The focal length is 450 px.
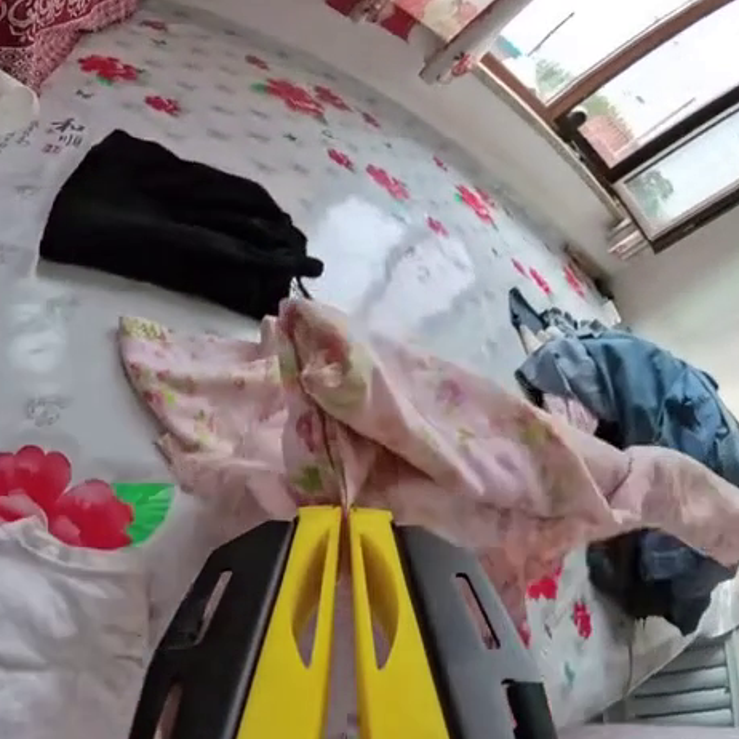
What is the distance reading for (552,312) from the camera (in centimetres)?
149.5

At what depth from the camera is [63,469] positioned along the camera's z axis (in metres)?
0.376

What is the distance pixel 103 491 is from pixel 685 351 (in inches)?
108.61

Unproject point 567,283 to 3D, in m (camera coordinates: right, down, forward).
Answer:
(0.941, -0.454, 2.105)

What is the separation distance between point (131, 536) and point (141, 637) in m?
0.103

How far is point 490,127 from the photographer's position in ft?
6.286

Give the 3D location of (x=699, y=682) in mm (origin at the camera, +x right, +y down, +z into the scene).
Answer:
(1682, 1365, 1471)

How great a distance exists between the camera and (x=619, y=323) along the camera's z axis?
2554 mm

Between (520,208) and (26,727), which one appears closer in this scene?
(26,727)

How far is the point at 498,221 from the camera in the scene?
183.9 cm

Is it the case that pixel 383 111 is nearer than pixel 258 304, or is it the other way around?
pixel 258 304

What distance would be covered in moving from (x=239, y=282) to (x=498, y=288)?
37.75 inches

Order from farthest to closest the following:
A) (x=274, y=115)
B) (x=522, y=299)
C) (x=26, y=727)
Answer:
(x=522, y=299), (x=274, y=115), (x=26, y=727)

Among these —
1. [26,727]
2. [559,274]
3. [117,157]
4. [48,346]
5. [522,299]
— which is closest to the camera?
[26,727]

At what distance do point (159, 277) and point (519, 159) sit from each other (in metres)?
1.989

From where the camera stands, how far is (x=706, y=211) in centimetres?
184.3

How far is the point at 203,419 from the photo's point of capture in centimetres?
50.4

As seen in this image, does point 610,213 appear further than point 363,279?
Yes

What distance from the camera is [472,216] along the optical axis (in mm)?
1647

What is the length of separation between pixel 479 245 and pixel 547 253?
2.721 ft

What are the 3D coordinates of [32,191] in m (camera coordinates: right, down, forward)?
(-0.477, -0.301, 0.546)

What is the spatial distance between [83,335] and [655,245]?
240.8 cm

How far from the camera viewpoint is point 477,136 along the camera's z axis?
6.416 feet
